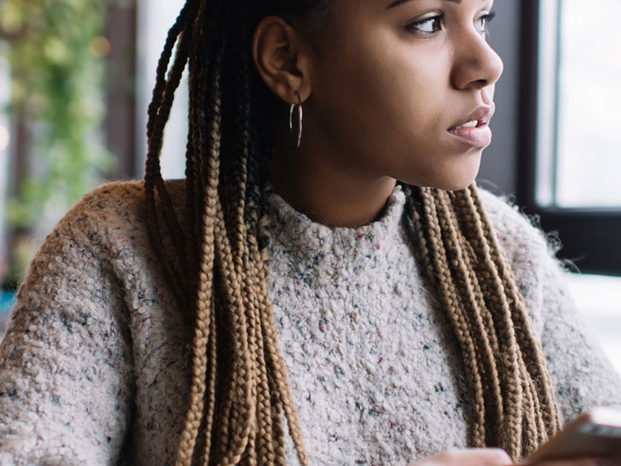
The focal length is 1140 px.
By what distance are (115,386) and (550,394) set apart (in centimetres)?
44

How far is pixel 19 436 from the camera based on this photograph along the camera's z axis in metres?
0.94

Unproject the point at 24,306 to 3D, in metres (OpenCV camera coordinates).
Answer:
(-0.27, 0.07, 1.07)

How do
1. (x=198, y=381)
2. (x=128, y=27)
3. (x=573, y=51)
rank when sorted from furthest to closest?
(x=128, y=27), (x=573, y=51), (x=198, y=381)

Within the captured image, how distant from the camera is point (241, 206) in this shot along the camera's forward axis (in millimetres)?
1145

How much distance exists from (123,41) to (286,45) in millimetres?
4199

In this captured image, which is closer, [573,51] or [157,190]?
[157,190]

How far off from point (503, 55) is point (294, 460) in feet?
3.91

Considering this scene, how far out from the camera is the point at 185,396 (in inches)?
42.7

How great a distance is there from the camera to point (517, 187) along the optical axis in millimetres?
2132

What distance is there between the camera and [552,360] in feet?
3.98

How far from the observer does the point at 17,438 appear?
36.9 inches

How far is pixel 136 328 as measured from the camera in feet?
3.59

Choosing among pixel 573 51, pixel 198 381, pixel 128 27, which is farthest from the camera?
pixel 128 27

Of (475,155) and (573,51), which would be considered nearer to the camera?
(475,155)

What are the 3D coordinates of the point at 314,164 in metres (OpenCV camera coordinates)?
(0.00, -0.07, 1.18)

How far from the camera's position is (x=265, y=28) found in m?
1.14

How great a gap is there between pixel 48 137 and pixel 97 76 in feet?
1.23

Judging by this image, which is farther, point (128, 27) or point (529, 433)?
point (128, 27)

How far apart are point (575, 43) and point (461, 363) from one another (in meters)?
1.02

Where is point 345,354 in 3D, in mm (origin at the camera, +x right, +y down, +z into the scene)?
(35, 122, 1155)

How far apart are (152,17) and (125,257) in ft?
13.5

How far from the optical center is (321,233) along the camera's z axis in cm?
117
